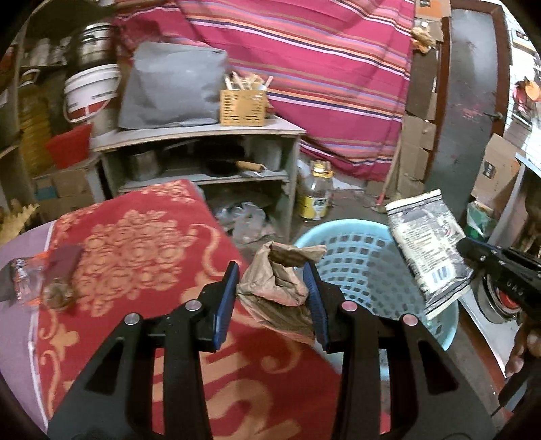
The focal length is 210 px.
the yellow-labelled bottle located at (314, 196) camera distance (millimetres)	1088
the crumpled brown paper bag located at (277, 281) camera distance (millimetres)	100
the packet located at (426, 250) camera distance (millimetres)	153
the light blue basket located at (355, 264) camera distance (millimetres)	356
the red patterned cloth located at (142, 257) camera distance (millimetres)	248
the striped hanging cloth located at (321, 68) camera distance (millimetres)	889
